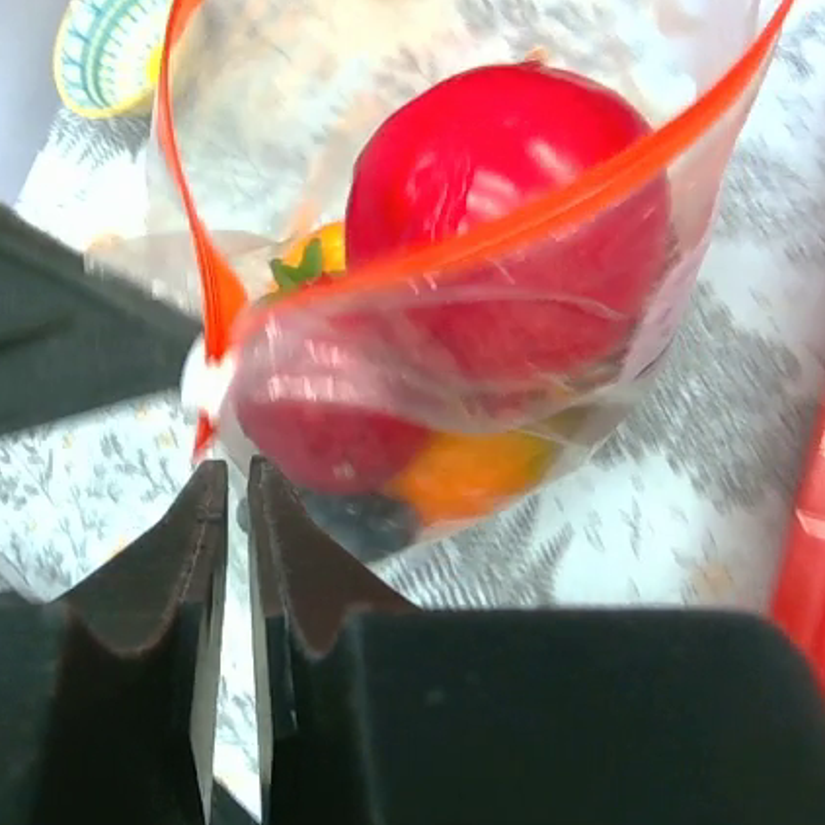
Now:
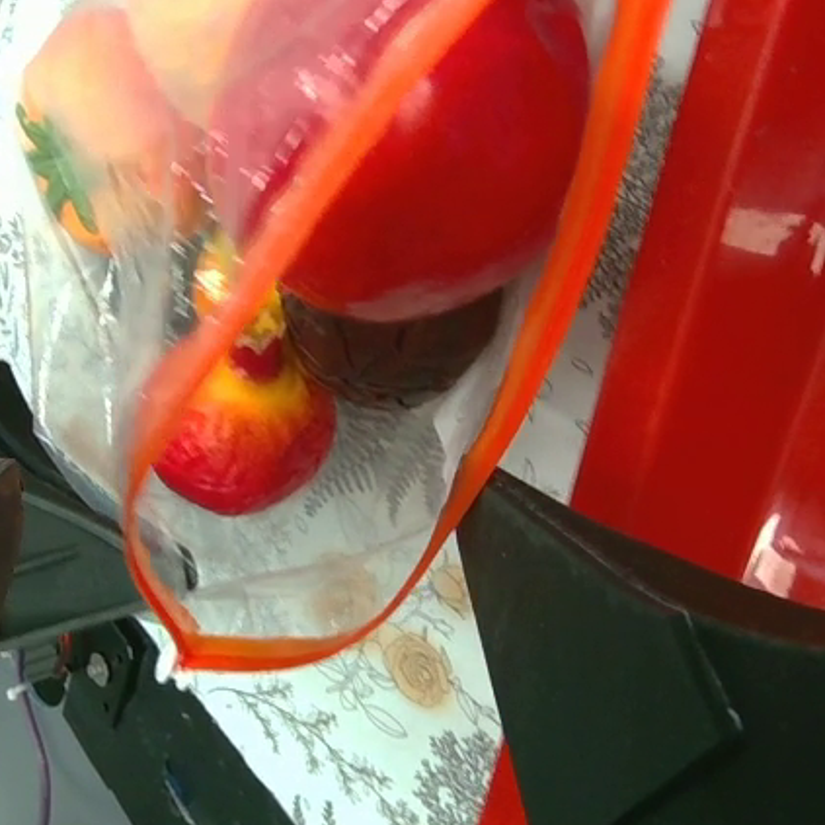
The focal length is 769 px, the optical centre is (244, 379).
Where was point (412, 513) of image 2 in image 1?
hidden
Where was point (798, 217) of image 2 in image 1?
out of view
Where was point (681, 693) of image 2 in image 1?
on the gripper
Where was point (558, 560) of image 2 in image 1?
on the gripper
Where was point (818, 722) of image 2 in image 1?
on the gripper
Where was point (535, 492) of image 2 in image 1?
on the gripper
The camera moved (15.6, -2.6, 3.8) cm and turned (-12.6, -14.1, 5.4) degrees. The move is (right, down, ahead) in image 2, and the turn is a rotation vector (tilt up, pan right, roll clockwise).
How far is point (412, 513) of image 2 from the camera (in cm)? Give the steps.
Match in image 1: hidden, so can't triangulate
Estimated depth ≈ 28.5 cm
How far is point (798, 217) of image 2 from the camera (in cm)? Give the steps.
Match in image 1: out of view, so can't triangulate
Estimated depth ≈ 15.5 cm
